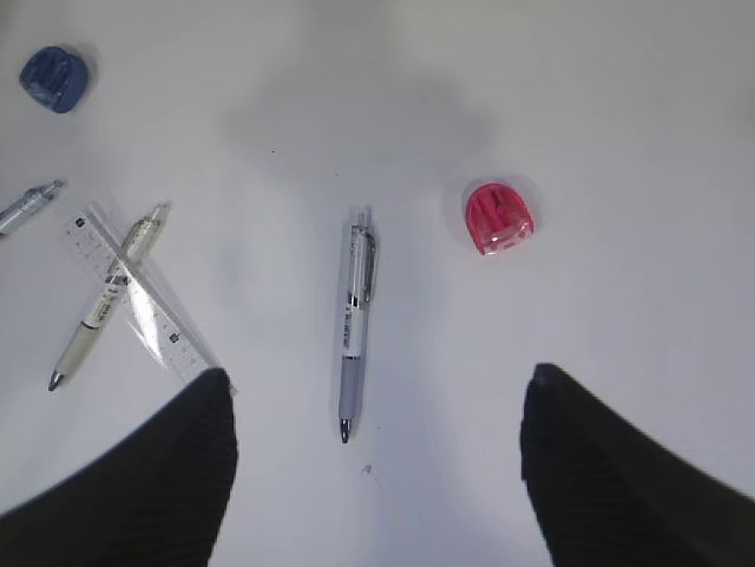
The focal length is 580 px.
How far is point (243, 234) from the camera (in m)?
0.392
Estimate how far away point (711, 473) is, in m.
0.345
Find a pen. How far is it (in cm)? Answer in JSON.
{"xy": [143, 235], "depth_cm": 39.5}
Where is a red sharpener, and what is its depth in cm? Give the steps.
Pixel: (499, 219)
Edges: (482, 185), (510, 246)
Span in the image = sqrt((510 - 482)^2 + (246 - 185)^2) = 67 px
Actual span ≈ 4.1 cm
Depth = focal length * actual span / span in the image = 580 * 4.1 / 67 = 35.5 cm
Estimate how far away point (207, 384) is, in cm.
10.8
